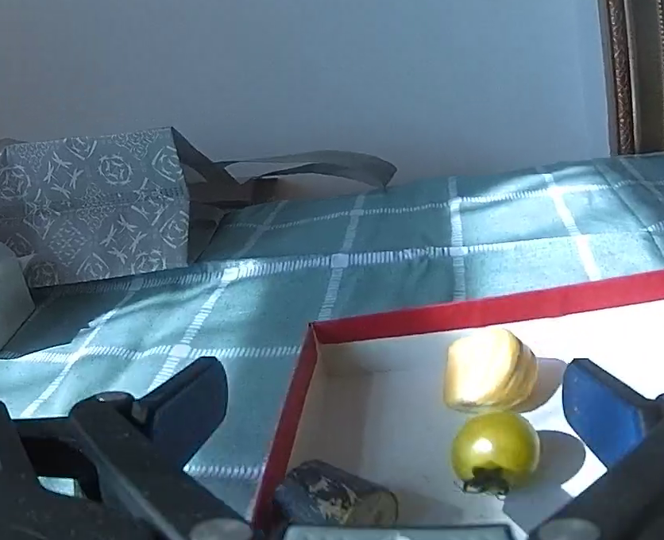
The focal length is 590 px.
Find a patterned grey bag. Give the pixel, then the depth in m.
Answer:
[74,206], 0.489 m

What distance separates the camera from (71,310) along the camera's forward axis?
0.467 m

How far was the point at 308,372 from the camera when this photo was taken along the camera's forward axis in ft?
0.958

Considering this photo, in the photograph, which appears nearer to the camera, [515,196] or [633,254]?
[633,254]

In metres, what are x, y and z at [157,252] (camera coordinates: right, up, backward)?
(-0.145, 0.013, -0.478)

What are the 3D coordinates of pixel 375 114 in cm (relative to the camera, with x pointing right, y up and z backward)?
(5.1, 19.0, -70.6)

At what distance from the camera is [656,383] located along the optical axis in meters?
0.248

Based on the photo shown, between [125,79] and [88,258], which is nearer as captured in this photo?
[88,258]

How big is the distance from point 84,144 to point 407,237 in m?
0.285

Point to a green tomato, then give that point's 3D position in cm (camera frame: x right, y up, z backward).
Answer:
[495,448], at (5.9, -6.7, -20.7)

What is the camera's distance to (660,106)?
0.573 m

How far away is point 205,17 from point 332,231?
37.4 cm

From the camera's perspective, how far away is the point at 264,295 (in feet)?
1.408

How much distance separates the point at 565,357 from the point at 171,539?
0.258 m

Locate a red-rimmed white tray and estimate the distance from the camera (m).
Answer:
(574,289), 0.291 m

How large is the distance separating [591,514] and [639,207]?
439 millimetres

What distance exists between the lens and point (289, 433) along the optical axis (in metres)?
0.250

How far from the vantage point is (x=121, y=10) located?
0.703 meters

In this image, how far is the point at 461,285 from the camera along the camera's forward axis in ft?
1.266

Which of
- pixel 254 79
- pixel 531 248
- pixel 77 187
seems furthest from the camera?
pixel 254 79
